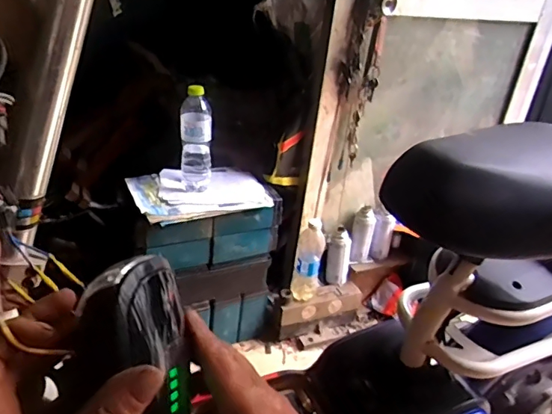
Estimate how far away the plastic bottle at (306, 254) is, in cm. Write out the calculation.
Edge pixels: (317, 217), (301, 301)
Physical size ≈ 21.8 cm
Apparent size = √((317 − 301)² + (301 − 217)²) = 86 px
Focal length ≈ 490 px
Depth = focal length × physical size / apparent size = 490 × 21.8 / 86 = 124.2 cm
